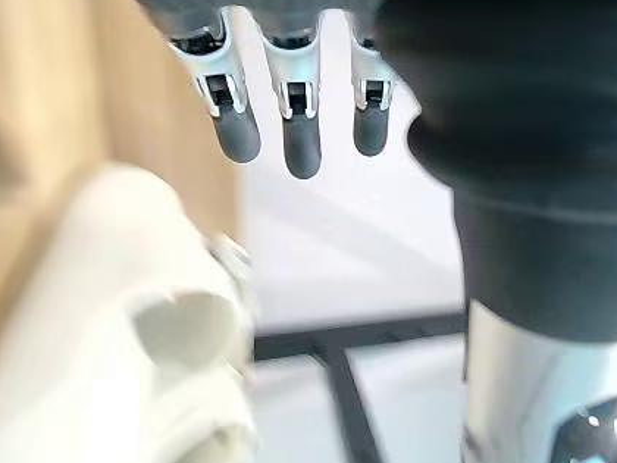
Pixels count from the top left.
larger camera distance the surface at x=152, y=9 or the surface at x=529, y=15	the surface at x=152, y=9
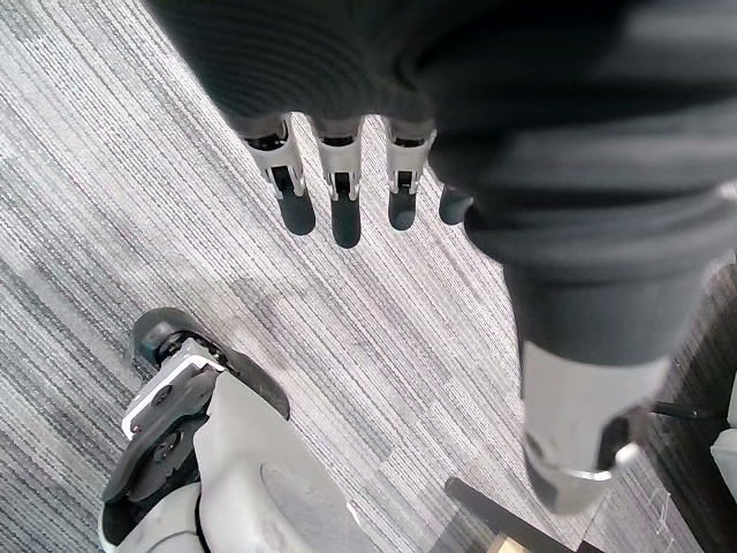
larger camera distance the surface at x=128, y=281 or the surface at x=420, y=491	the surface at x=420, y=491
